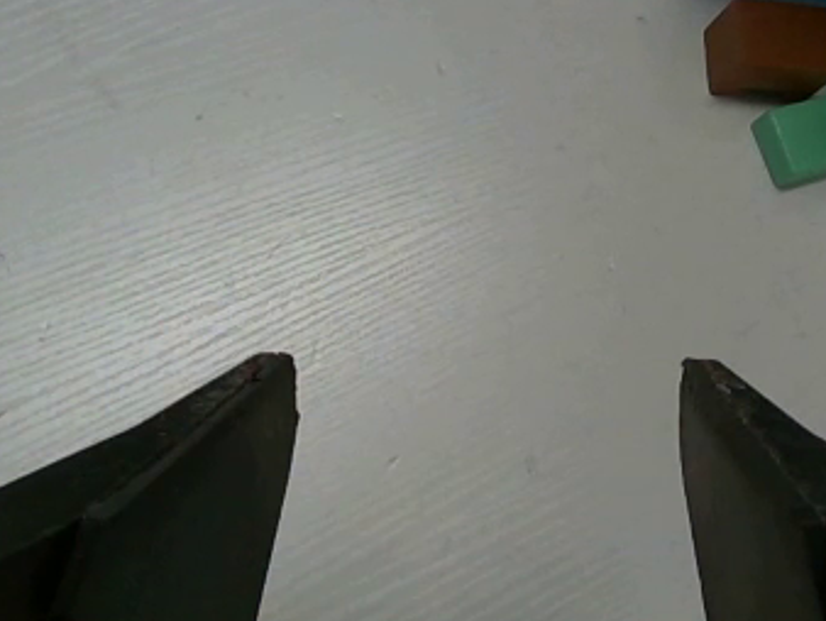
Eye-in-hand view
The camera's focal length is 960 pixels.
Is a small leftward camera yaw a good way to centre the green cube located at (819,138)? Answer: no
Swiping the green cube located at (819,138) toward the gripper: left or right, from the camera's view? Answer: left
